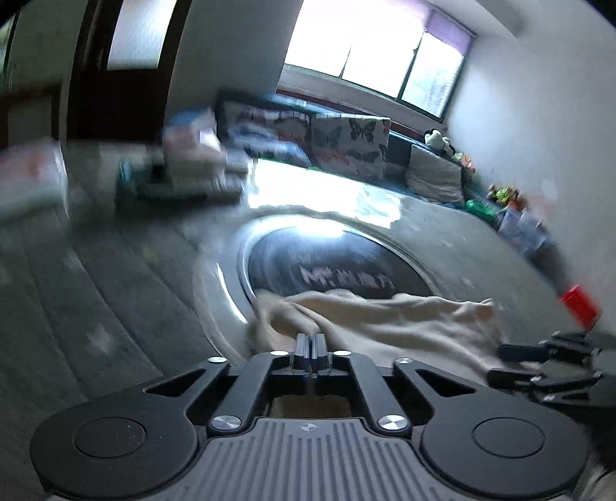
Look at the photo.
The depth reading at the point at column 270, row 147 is 5.3 ft.
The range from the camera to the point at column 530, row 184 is 6.1 ft.
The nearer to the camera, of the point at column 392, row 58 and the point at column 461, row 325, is the point at column 461, row 325.
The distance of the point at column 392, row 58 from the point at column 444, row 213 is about 9.1 ft.
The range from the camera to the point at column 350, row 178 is 6.3 ft.
